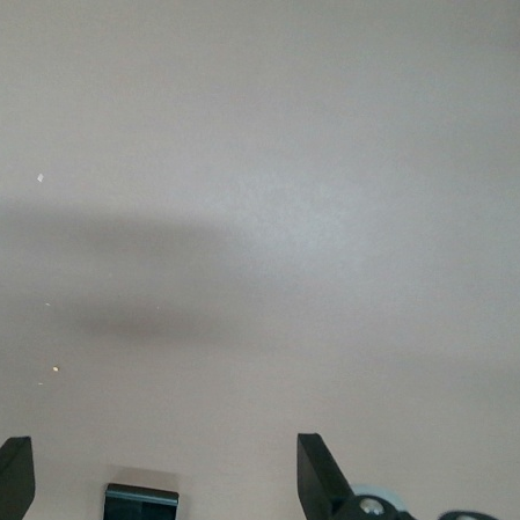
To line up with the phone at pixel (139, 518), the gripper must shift left.
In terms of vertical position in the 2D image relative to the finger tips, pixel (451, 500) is further down.
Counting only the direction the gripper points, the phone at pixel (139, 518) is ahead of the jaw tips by 25.2 centimetres.
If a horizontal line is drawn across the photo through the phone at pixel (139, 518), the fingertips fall above it.
